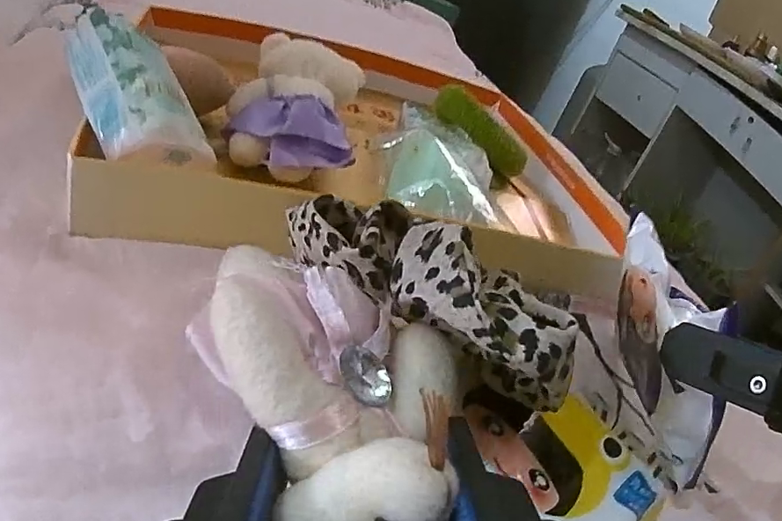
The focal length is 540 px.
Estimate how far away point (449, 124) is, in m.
0.322
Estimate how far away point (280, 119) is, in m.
0.249
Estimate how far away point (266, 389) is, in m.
0.103
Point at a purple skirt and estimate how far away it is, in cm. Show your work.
Pixel: (303, 132)
Edge pixels: (223, 130), (345, 130)
Size in pixels = 345 − 223 = 122 px
True size ≈ 6.0 cm
Distance = focal length × true size / size in pixels = 540 × 6.0 / 122 = 26.6 cm
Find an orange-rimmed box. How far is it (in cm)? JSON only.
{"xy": [587, 231], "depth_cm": 33.1}
